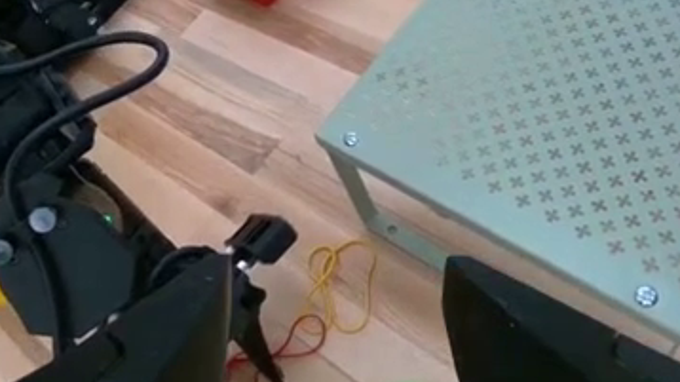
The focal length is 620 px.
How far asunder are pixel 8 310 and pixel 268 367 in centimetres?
26.2

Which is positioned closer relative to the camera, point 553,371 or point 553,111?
point 553,371

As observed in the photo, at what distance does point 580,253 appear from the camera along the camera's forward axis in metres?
0.31

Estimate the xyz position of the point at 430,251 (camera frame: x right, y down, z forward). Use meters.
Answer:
(0.066, 0.045, 0.469)

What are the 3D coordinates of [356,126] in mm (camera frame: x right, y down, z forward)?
(9, -39, 371)

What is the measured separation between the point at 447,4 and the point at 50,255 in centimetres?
28.0

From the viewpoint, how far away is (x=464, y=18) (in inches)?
15.36

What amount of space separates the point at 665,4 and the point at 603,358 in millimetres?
353

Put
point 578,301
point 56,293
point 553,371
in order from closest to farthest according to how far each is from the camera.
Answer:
point 553,371 → point 56,293 → point 578,301

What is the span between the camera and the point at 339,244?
48.9 centimetres

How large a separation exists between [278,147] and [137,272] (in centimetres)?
26.0

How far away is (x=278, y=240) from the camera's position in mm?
406

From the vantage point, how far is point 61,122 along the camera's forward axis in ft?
1.02

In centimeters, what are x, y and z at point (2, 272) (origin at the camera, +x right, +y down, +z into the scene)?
(-15.7, 3.8, 27.3)

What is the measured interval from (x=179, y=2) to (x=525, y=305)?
65.0 cm

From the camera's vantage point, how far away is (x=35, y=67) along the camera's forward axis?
32.0 centimetres

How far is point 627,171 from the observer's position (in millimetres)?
322

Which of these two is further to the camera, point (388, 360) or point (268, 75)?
point (268, 75)

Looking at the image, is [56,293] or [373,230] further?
[373,230]

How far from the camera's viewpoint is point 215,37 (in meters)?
0.62

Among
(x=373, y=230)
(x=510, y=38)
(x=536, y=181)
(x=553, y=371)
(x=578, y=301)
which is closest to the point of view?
(x=553, y=371)

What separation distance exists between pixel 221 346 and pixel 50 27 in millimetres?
637

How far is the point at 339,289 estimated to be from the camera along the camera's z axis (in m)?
0.47
